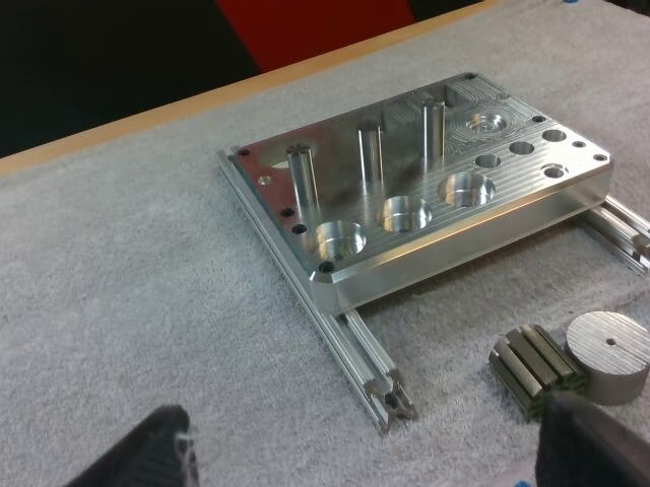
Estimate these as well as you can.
The range from the camera to the surface at (123, 460) is 7.9 centimetres.
Measured point to point, the surface at (368, 56) and the surface at (118, 23) are 37.1 centimetres apart.
The surface at (282, 257) lies at roughly 43.6 centimetres from the camera.
Seen from the camera, of the surface at (179, 77) and the surface at (382, 237) the further one is the surface at (179, 77).
The depth at the surface at (118, 23) is 86.2 centimetres.
The camera is separated from the surface at (64, 443) by 37.4 centimetres.
The camera sees the surface at (368, 56) at a depth of 73.7 centimetres.
